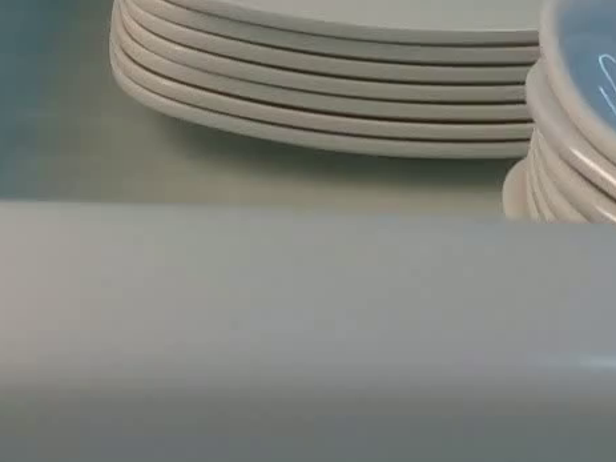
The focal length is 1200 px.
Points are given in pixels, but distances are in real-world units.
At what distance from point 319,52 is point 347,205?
5.8cm

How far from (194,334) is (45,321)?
0.052 ft

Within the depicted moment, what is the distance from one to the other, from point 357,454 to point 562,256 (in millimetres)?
33

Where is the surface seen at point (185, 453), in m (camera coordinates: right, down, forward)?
(-0.013, 0.024, 0.131)

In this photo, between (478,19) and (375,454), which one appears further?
(478,19)

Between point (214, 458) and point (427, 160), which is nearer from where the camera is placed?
point (214, 458)

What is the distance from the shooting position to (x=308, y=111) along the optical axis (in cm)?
39.3

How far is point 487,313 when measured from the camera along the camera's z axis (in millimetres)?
131

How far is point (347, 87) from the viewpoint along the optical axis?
386mm

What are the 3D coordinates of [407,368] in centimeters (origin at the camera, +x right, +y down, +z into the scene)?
(1.1, 1.5, 12.7)

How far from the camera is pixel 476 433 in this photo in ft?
0.420

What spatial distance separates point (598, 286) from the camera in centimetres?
13.4

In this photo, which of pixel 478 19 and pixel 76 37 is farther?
pixel 76 37

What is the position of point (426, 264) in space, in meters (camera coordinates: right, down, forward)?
(0.014, 0.004, 0.137)

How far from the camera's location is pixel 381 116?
1.289ft

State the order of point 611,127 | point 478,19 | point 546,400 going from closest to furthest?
point 546,400 < point 611,127 < point 478,19

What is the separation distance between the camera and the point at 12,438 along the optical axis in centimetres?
13.2

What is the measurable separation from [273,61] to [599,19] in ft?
0.466

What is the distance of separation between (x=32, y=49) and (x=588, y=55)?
0.951 ft

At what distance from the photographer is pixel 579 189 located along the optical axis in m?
0.226

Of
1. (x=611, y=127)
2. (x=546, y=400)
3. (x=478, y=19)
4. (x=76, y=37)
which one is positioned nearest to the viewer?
(x=546, y=400)

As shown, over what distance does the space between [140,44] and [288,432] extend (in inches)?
11.02

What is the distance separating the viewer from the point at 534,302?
13.3 cm
